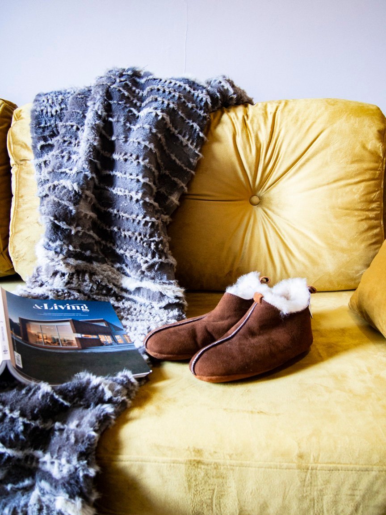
Say how far the draped fur throw near (118, 188) is from the pair of slippers near (241, 331). Answer in inches. I get 16.6 in.
Which is closer: the draped fur throw near (118, 188), the pair of slippers? The pair of slippers, by the look of it.
Please report the distance between the lens and the spot at (33, 28). Answer in inches. Depth: 53.0 in.
Compute the depth of the spot at (352, 328) in camera coordinates. Answer in inches. About 40.2 in from the camera.
Give me the range from the camera to the spot at (330, 255). Answer in inches. 45.4 in from the camera.
Estimate depth: the spot at (366, 179). Answer in inches. 45.2 in, roughly.
Determine the distance from the spot at (352, 328) to the spot at (330, 255). Answer in inches. Somewhere around 8.0 in.
In three-dimensional space, how far apart are the spot at (33, 28) and the spot at (366, 179), in inches? That's roughly 38.6 in.
